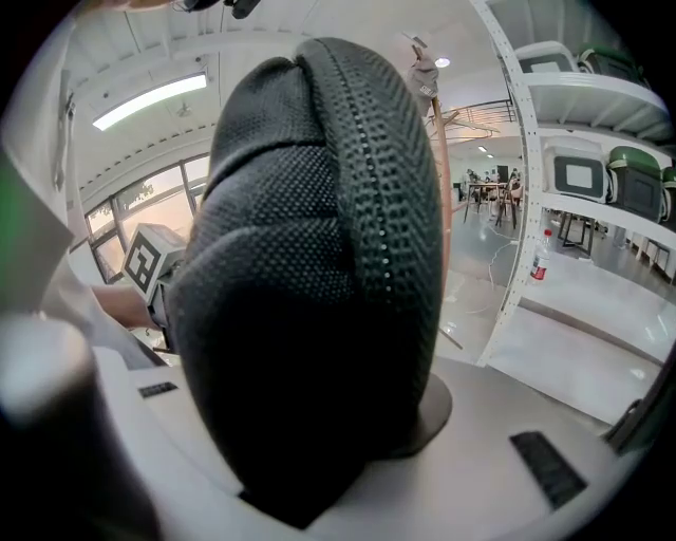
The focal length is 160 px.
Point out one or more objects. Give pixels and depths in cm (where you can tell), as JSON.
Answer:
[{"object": "coat rack", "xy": [445, 190], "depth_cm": 59.6}, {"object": "backpack", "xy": [317, 264]}]

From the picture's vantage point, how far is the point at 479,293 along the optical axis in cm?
111.1

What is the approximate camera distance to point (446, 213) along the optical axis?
629 millimetres
